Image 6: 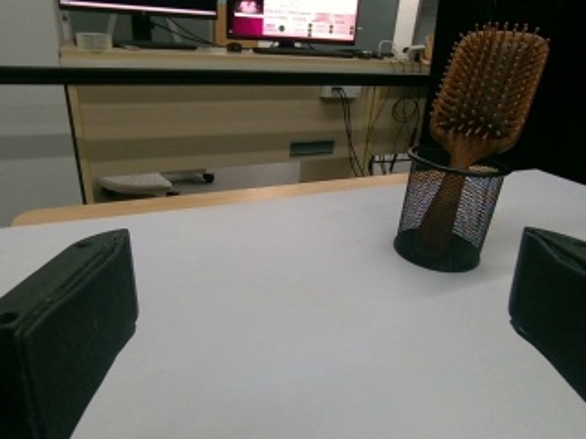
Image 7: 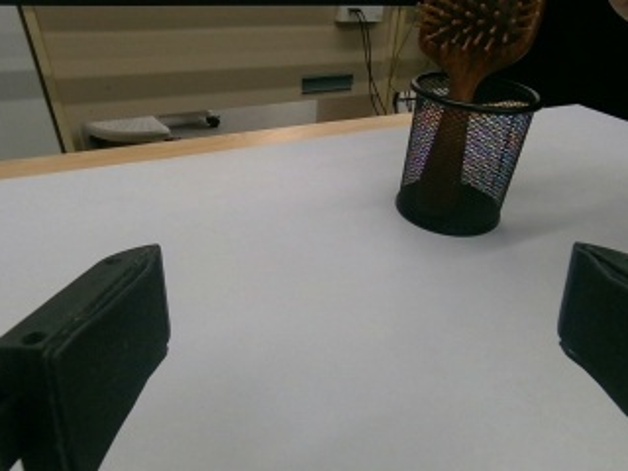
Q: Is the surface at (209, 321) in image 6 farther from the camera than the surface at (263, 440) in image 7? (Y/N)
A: Y
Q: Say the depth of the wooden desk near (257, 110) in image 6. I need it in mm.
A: 1526 mm
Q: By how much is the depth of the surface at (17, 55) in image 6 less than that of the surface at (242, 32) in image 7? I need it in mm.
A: 252 mm
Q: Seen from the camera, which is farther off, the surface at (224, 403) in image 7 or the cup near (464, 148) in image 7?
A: The cup near (464, 148) in image 7
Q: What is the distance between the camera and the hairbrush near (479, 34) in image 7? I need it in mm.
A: 290 mm
